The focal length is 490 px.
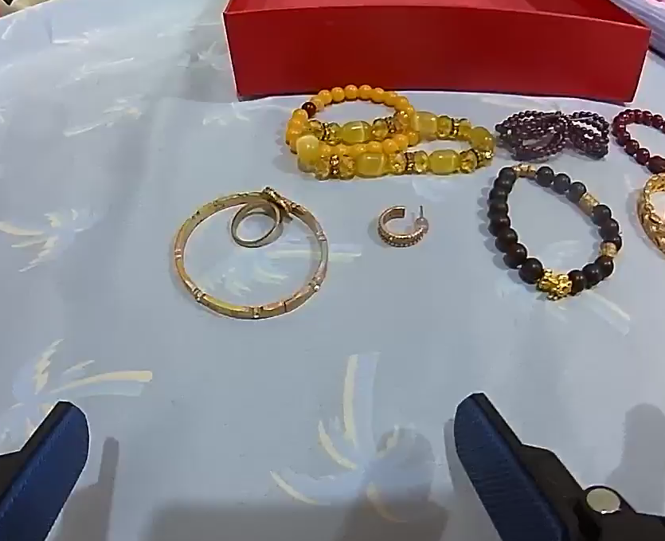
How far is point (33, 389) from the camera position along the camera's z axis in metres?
0.135

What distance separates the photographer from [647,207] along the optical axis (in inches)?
6.94

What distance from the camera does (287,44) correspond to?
8.81 inches

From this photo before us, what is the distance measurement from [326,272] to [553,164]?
0.123 m

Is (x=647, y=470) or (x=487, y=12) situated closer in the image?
(x=647, y=470)

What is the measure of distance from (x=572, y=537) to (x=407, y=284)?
10.6 cm

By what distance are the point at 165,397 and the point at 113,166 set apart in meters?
0.131

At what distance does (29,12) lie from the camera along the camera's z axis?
0.352 metres

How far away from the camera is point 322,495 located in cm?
11.7

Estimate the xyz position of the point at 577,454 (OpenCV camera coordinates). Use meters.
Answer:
(0.071, 0.051, 0.120)

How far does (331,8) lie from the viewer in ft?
0.688

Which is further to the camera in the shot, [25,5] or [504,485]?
[25,5]

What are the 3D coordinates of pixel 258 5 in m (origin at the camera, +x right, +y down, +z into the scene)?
(-0.049, -0.194, 0.319)

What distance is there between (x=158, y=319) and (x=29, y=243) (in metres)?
0.081

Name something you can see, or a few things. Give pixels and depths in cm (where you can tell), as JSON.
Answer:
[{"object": "ring", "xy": [254, 227]}, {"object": "open red box", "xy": [434, 52], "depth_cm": 22.9}, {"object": "pale blue cloth", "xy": [29, 303], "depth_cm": 15.9}]

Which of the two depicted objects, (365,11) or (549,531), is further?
(365,11)

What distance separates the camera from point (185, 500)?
0.378ft

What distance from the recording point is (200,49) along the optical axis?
302 millimetres
